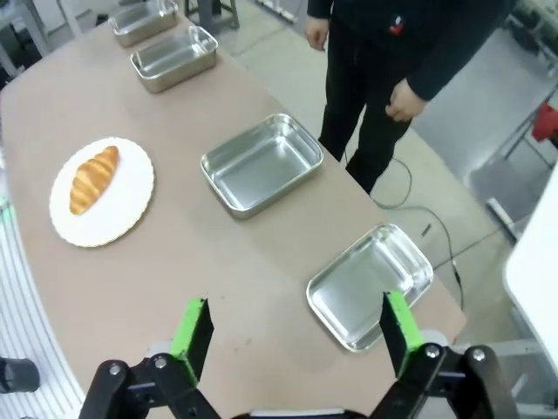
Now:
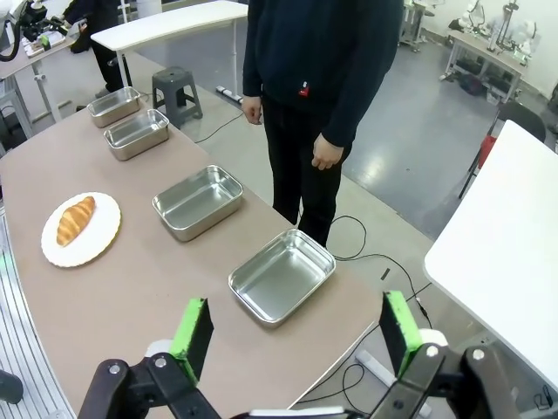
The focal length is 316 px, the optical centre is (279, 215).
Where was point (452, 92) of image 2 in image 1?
[504, 40]
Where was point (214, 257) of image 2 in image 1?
[281, 245]
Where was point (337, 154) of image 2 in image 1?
[421, 108]
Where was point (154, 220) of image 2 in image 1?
[200, 182]
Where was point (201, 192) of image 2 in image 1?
[262, 147]
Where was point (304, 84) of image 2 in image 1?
[397, 20]
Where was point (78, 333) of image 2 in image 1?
[105, 338]
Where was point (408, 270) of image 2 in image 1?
[449, 229]
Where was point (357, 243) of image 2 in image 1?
[402, 190]
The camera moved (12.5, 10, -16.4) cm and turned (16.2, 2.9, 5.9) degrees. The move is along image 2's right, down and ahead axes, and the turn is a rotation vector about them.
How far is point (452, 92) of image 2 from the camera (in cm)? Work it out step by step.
Same point in image 1: (504, 40)
Lens distortion: too large to triangulate
Depth by eye ~ 319.0 cm
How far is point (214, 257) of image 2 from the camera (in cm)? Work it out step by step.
Same point in image 1: (281, 245)
Lens distortion: small
Without the rotation = (281, 245) rotated by (-16.2, -2.9, -5.9) degrees = (273, 341)
Parallax in y = 341 - 257 = 84 px
Pixels from centre = 341 - 215 = 126 px
Depth = (focal length * move down - pixels from centre * move ahead) / parallax = (316 * 10 - 126 * (-16.4)) / 84 = (3160 - (-2066.4)) / 84 = 5226.4 / 84 = 62.2 cm
